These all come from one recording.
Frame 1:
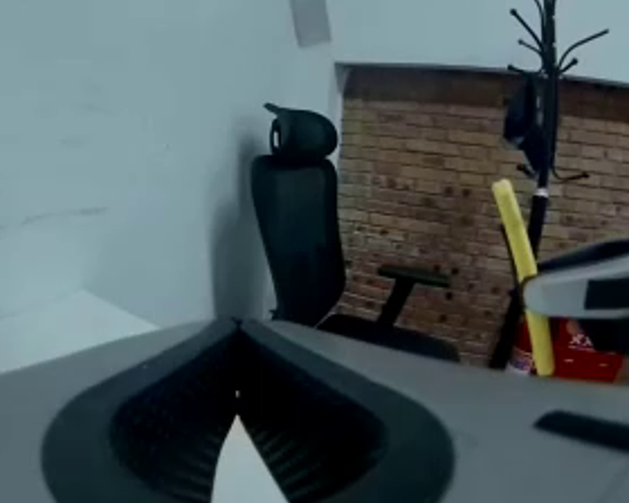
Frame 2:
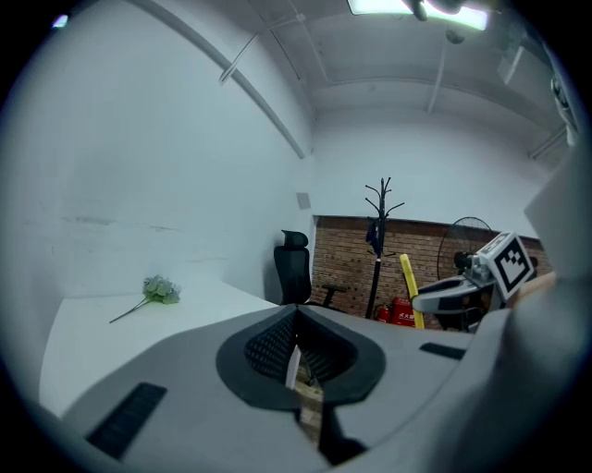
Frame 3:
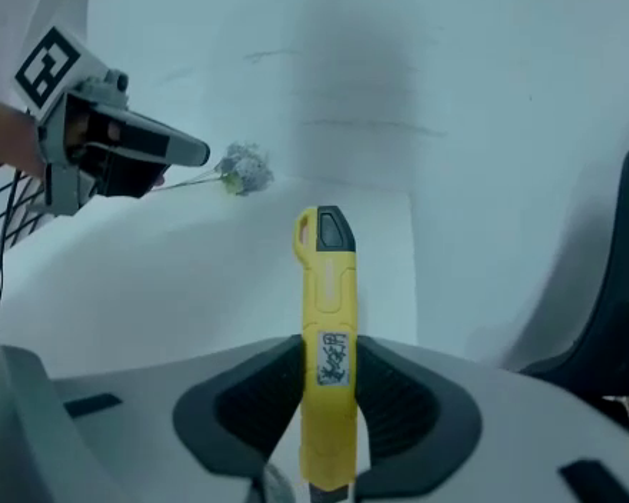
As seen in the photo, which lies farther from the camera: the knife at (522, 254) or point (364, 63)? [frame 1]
point (364, 63)
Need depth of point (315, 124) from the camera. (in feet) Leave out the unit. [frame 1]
3.4
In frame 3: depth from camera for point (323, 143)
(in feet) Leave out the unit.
1.5
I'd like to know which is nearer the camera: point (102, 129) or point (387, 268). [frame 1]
point (102, 129)
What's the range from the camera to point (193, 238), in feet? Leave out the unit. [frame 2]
2.1
